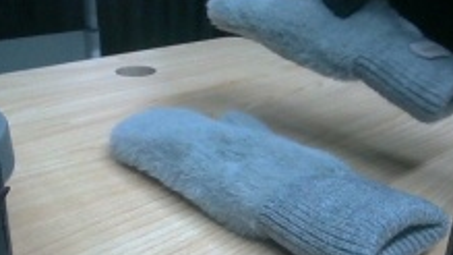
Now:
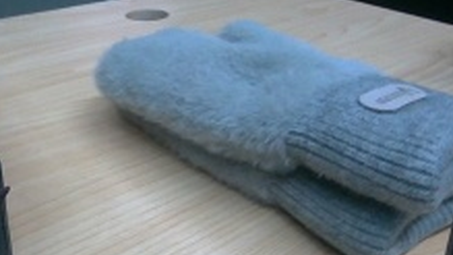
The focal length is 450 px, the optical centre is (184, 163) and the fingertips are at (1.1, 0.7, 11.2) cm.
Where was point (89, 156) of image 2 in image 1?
[89, 201]
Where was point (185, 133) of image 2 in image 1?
[180, 189]
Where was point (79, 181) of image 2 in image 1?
[80, 223]
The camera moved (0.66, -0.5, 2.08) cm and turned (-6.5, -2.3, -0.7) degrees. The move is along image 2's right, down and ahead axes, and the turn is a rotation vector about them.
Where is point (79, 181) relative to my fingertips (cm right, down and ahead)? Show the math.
Match in image 1: (80, 223)
Lens distortion: small
Corrected for the turn = (80, 223) rotated by (6.5, 2.3, 0.7) degrees = (99, 170)
Parallax in x = 99 - 79 = 20 px
Pixels from centre = 99 - 184 = -85 px
Depth = (focal length * move right - pixels from centre * move ahead) / parallax = (450 * 0.66 - (-85) * 2.08) / 20 = (297 - (-176.8)) / 20 = 473.8 / 20 = 23.7 cm
Right of the camera = (x - centre x) * depth / focal length = (79 - 184) * 23.7 / 450 = -5.5 cm
Down from the camera = (y - centre y) * depth / focal length = (181 - 163) * 23.7 / 450 = 0.9 cm
From the fingertips = (right, down, depth) - fingertips = (-5.5, 0.9, 23.7) - (1.1, 0.7, 11.2) = (-6.6, 0.2, 12.5) cm
Would the fingertips close on that exact spot? no
